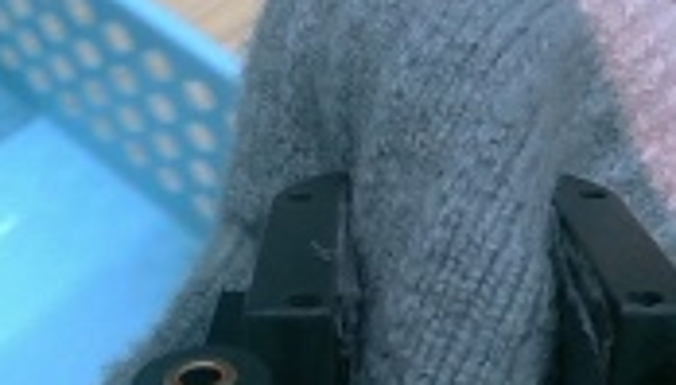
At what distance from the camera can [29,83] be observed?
284mm

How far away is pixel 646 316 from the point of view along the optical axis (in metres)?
0.075

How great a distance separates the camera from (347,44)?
10.7 centimetres

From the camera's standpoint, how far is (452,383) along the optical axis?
8.7 cm

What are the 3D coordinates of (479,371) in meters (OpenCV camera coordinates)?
(0.015, 0.019, 0.087)

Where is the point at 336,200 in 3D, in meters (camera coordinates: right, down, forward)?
(0.000, 0.001, 0.100)

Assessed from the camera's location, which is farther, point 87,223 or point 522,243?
point 87,223

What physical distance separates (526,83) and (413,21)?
0.050ft

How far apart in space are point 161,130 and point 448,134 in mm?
164

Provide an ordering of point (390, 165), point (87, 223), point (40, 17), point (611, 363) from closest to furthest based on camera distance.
point (611, 363), point (390, 165), point (40, 17), point (87, 223)

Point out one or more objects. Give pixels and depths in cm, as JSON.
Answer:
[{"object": "glove", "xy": [472, 184], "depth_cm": 9.3}]

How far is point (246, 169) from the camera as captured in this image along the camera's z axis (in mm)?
125

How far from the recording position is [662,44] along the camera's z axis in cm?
11.1

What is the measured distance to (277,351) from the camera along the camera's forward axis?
78 mm

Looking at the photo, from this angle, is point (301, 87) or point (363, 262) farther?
point (301, 87)

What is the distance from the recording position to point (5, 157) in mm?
287

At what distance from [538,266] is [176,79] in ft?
0.495
